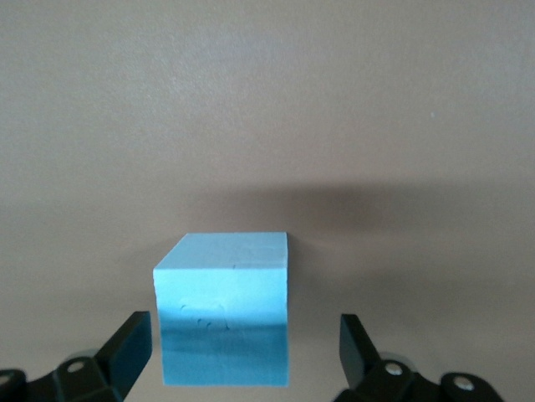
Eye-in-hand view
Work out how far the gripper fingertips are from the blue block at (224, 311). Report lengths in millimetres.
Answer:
Approximately 30 millimetres.
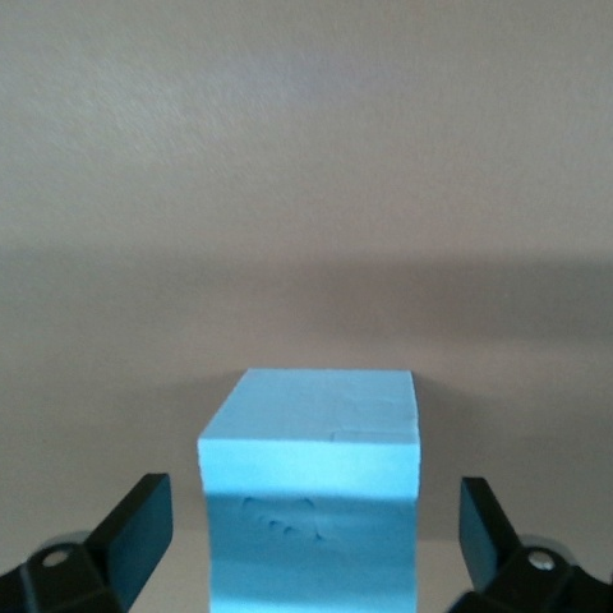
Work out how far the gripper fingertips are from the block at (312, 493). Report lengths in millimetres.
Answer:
Approximately 35 millimetres.
